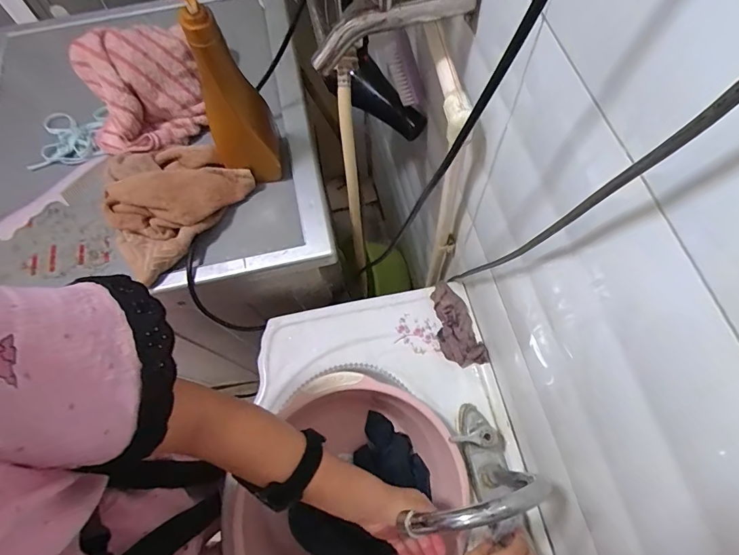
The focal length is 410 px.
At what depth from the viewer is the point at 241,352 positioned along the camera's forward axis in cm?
98.1

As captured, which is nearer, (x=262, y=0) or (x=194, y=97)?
(x=194, y=97)

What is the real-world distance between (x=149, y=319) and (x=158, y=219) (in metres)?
0.342

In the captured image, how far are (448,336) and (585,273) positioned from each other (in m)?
0.223

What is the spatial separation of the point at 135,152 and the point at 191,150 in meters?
0.107

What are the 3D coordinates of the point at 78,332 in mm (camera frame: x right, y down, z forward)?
(-180, 34, 254)

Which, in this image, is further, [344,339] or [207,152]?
[344,339]

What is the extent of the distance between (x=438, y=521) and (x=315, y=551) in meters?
0.345

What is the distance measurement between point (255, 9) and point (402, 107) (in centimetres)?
36.3

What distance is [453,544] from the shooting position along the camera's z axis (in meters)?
0.554

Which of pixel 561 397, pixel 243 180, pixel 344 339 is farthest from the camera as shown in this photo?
pixel 344 339

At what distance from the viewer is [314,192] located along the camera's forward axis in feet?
2.043

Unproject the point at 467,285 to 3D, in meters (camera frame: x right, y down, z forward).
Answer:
(0.167, 0.014, 0.697)

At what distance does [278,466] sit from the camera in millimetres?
380

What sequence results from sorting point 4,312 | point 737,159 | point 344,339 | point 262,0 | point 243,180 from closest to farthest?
point 737,159 → point 4,312 → point 243,180 → point 344,339 → point 262,0

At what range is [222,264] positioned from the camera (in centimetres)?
59.5

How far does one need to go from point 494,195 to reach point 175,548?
53.6 centimetres

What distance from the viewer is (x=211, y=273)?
1.935 ft

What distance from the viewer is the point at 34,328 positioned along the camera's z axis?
0.235 m

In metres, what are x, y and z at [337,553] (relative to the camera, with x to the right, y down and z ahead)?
(-0.049, 0.421, 0.627)

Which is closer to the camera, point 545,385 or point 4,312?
point 4,312

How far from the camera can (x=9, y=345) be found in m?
0.222

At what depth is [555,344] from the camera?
1.877ft
